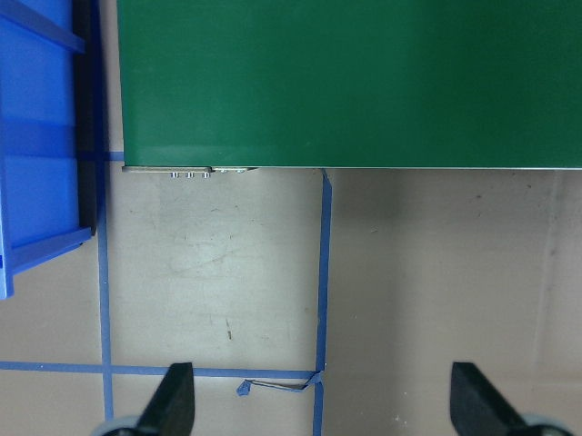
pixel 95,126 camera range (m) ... 0.438
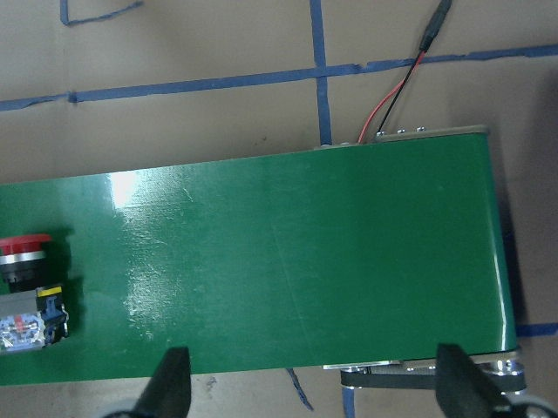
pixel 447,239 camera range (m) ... 0.281
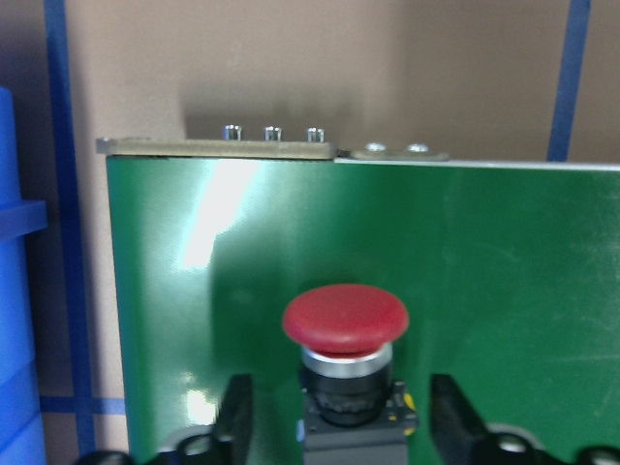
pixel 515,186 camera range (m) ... 0.153
